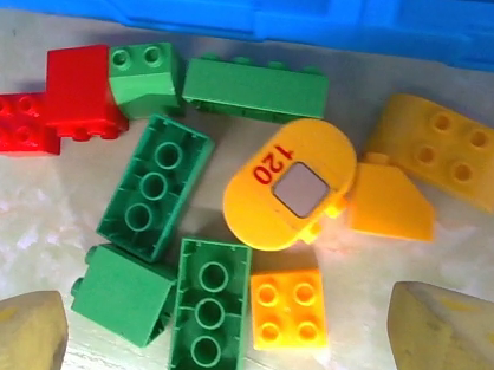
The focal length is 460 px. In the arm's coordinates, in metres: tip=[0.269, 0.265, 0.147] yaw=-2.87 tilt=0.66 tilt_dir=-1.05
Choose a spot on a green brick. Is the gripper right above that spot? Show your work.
Green brick: at (213, 268)
Where the gripper would land: (279, 257)
Offset right in the image ≈ -0.029 m
Offset up in the image ≈ -0.004 m
Image right, in the arm's axes = (cos(yaw), sin(yaw)) = (cos(-2.87), sin(-2.87)) = (-0.963, -0.268)
Image up, in the arm's axes = (-sin(yaw), cos(yaw)) = (0.268, -0.963)
Move = offset right * image right + offset up * image up = -0.029 * (-0.963, -0.268) + (-0.004) * (0.268, -0.963) = (0.027, 0.012) m
New position = tip + move = (0.269, 0.265) + (0.027, 0.012) = (0.296, 0.277) m
Distance to move = sqrt(0.027^2 + 0.012^2) = 0.030 m
Lined up (within 0.02 m)? 0.030 >= 0.02, so no
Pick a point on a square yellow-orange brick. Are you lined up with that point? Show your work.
Square yellow-orange brick: at (287, 298)
Where the gripper would land: (279, 257)
Offset right in the image ≈ 0.005 m
Offset up in the image ≈ -0.017 m
Image right, in the arm's axes = (cos(yaw), sin(yaw)) = (cos(-2.87), sin(-2.87)) = (-0.963, -0.268)
Image up, in the arm's axes = (-sin(yaw), cos(yaw)) = (0.268, -0.963)
Move = offset right * image right + offset up * image up = 0.005 * (-0.963, -0.268) + (-0.017) * (0.268, -0.963) = (-0.009, 0.015) m
New position = tip + move = (0.269, 0.265) + (-0.009, 0.015) = (0.260, 0.280) m
Distance to move = sqrt((-0.009)^2 + 0.015^2) = 0.017 m
Lined up (within 0.02 m)? 0.017 < 0.02, so yes
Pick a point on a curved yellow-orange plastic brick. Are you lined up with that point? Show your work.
Curved yellow-orange plastic brick: at (260, 221)
Where the gripper would land: (279, 257)
Offset right in the image ≈ -0.005 m
Offset up in the image ≈ 0.017 m
Image right, in the arm's axes = (cos(yaw), sin(yaw)) = (cos(-2.87), sin(-2.87)) = (-0.963, -0.268)
Image up, in the arm's axes = (-sin(yaw), cos(yaw)) = (0.268, -0.963)
Move = offset right * image right + offset up * image up = -0.005 * (-0.963, -0.268) + 0.017 * (0.268, -0.963) = (0.009, -0.015) m
New position = tip + move = (0.269, 0.265) + (0.009, -0.015) = (0.278, 0.250) m
Distance to move = sqrt(0.009^2 + (-0.015)^2) = 0.017 m
Lined up (within 0.02 m)? 0.017 < 0.02, so yes
